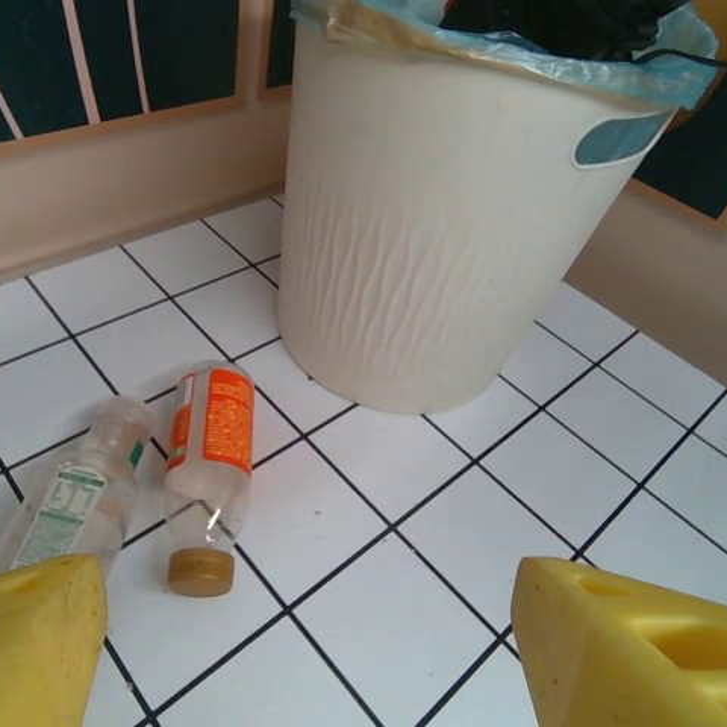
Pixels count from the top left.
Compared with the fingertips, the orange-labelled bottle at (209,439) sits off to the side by 6.3 centimetres left.
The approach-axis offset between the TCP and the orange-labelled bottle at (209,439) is 26.4 centimetres.
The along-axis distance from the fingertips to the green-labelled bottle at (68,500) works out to 21.2 centimetres.
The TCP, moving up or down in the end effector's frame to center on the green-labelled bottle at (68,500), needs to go 15.6 centimetres down.
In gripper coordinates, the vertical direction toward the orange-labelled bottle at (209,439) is down.
